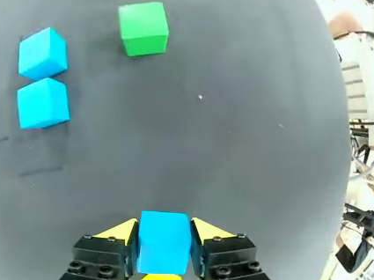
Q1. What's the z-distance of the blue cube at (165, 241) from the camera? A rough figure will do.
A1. Along the camera's viewing axis, the blue cube at (165, 241) is 9 cm out.

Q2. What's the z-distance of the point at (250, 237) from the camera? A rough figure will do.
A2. Along the camera's viewing axis, the point at (250, 237) is 16 cm out.

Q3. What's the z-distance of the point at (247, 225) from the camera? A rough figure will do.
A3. Along the camera's viewing axis, the point at (247, 225) is 16 cm out.

